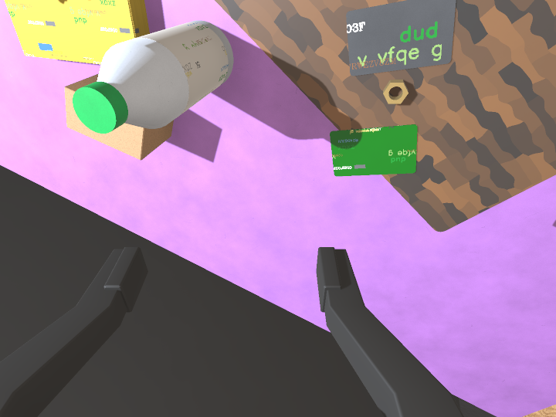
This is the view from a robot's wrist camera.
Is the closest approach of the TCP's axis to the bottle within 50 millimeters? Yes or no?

no

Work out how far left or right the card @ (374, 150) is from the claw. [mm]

119 millimeters to the right or so.

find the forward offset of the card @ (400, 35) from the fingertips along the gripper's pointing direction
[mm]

Estimated 234 millimeters.

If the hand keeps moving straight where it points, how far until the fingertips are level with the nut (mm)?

About 224 millimeters along the axis.

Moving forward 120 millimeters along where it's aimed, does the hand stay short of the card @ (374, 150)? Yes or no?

yes

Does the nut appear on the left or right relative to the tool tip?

Pretty sure it's right.

